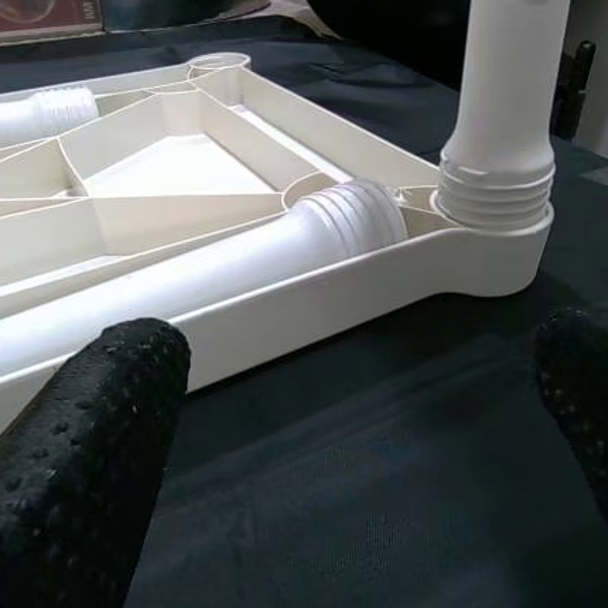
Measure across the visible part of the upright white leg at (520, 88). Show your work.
Physical size ≈ 3.7 cm
Edge pixels: (461, 82), (554, 92)
Size in the image = √((554 - 461)² + (92 - 82)²) = 94 px
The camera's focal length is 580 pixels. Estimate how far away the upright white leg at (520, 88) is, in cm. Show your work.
Distance from the camera = focal length × physical size / size in the image = 580 × 3.7 / 94 = 22.8 cm
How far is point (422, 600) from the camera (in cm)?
15.3
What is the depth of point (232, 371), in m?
0.219
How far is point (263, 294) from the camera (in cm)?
20.2
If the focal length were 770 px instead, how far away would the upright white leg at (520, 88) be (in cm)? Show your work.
Distance from the camera = focal length × physical size / size in the image = 770 × 3.7 / 94 = 30.3 cm
